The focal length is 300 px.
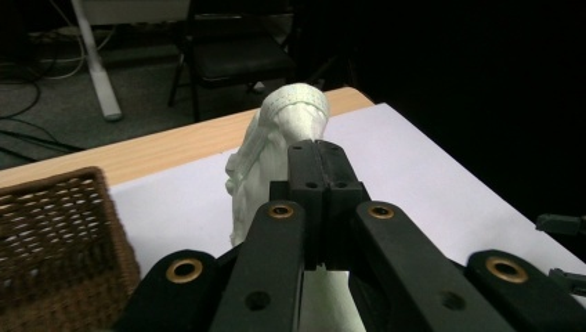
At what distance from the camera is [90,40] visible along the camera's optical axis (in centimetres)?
139.7

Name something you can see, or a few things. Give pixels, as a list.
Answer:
- cloth (266, 155)

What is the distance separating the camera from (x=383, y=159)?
0.538 meters

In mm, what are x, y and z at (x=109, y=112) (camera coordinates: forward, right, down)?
(1341, -824, -240)

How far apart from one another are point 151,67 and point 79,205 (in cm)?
163.9

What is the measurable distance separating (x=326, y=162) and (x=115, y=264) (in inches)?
12.58

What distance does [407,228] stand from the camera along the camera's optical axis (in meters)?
0.070

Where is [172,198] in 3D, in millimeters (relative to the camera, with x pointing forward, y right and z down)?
(393, -159, 42)

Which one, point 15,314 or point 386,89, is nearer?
point 15,314

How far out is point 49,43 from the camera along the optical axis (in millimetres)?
1617

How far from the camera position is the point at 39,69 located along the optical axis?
4.881ft

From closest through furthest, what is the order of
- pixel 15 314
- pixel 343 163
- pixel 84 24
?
pixel 343 163
pixel 15 314
pixel 84 24

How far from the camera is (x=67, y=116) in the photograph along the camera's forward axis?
132.9 cm

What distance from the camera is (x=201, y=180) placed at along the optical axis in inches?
16.57

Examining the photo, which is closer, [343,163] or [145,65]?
[343,163]

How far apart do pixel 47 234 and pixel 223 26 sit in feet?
3.648

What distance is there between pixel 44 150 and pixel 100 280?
1.211 meters

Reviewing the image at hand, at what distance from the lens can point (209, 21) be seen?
121.2 cm
